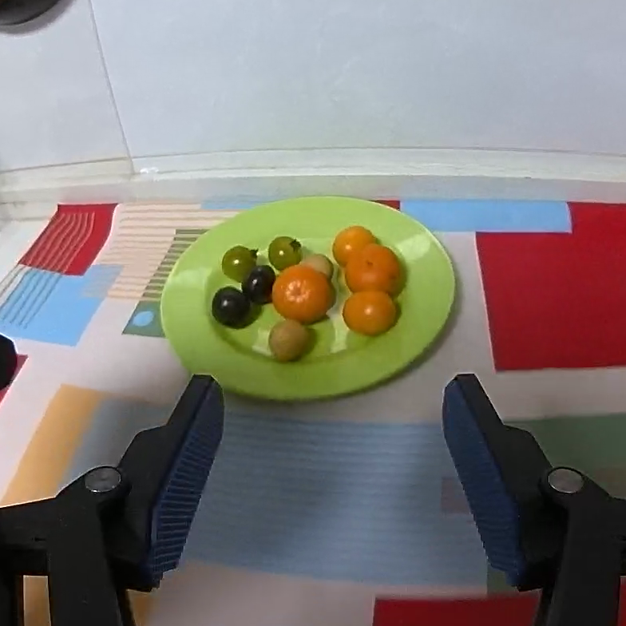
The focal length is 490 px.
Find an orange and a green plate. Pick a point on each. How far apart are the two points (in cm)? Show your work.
Orange: at (301, 292), depth ≈ 32.7 cm
Green plate: at (341, 364), depth ≈ 30.3 cm
Difference in the image plane ≈ 5.1 cm
Depth difference = 32.7 - 30.3 = 2.4 cm
Total distance = √(difference in the image plane² + depth difference²) = √(5.1² + 2.4²) = 5.6 cm
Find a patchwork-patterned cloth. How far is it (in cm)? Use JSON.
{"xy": [332, 602], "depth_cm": 19.5}
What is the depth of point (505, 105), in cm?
38.8
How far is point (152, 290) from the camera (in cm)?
39.3
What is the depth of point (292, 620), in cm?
18.7
